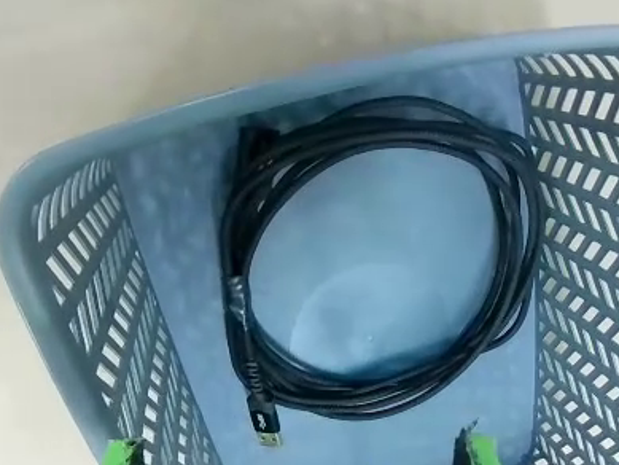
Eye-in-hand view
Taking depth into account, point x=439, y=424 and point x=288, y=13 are 247 mm apart.
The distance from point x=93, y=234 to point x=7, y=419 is 163 mm.
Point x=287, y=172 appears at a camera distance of 255 mm.
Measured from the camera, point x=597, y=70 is 206 mm away.
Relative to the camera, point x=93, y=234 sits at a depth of 194 mm.
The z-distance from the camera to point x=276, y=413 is 300 mm.
